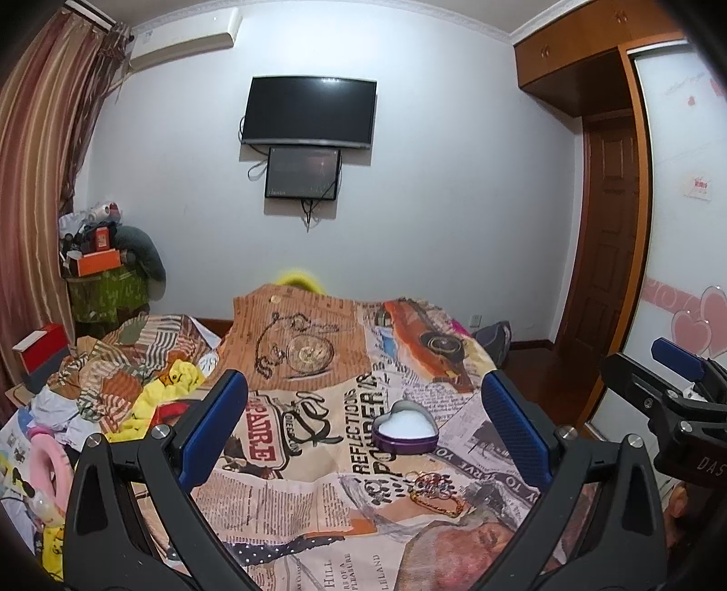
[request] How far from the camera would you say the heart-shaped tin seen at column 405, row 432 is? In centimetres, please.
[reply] Looks like 37.4 cm.
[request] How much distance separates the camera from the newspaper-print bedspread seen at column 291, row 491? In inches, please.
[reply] 10.6 in, roughly.
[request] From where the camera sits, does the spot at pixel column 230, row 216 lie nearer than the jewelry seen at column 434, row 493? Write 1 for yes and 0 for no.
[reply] 0
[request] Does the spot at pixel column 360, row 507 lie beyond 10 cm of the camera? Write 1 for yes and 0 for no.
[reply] 1
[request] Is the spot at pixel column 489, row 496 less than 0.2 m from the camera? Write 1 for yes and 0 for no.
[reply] 0
